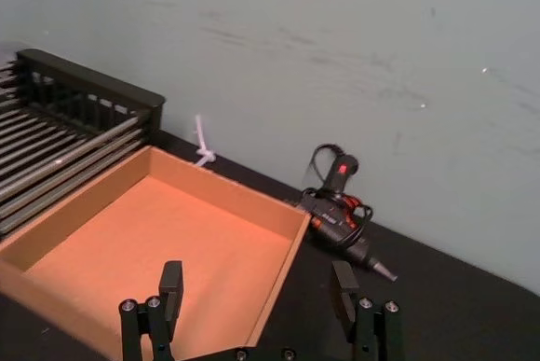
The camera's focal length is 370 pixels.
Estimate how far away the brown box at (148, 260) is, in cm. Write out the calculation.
Actual size ~ 20.0 cm
Edges: (42, 214), (269, 313)
Size in the image = sqrt((269 - 42)**2 + (313 - 214)**2) = 248 px
Depth = focal length * actual size / size in the image = 370 * 20.0 / 248 = 29.8 cm
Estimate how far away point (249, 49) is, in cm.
44.2
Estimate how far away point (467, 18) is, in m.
0.34
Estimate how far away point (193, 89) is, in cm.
50.0
